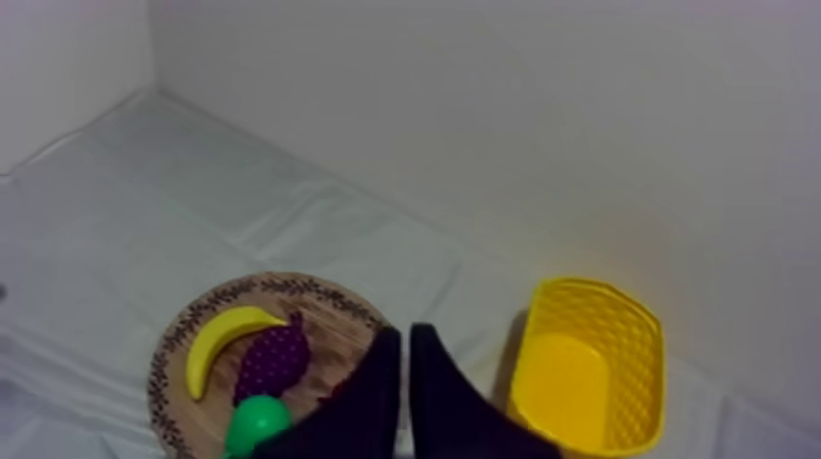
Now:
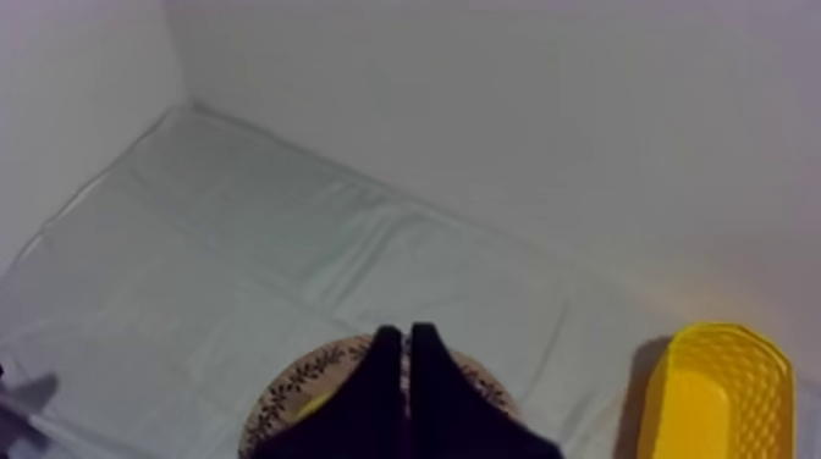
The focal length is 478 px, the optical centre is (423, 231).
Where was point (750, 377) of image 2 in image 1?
[625, 342]
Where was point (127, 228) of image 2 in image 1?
[88, 178]
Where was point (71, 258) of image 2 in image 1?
[34, 196]
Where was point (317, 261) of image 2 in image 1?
[245, 216]
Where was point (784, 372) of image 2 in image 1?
[655, 332]
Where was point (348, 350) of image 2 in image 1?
[260, 283]
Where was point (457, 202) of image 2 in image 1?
[369, 182]
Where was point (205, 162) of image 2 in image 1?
[163, 135]
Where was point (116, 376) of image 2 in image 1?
[57, 290]
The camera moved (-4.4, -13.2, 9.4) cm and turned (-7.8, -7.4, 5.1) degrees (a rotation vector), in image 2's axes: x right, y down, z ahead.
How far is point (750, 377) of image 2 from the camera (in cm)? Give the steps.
Match in image 1: (625, 342)
Lens distortion: too large to triangulate
Depth by eye: about 44.6 cm
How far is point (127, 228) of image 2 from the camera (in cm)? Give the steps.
Match in image 1: (88, 178)
Lens distortion: too large to triangulate
Depth by eye: about 61.1 cm
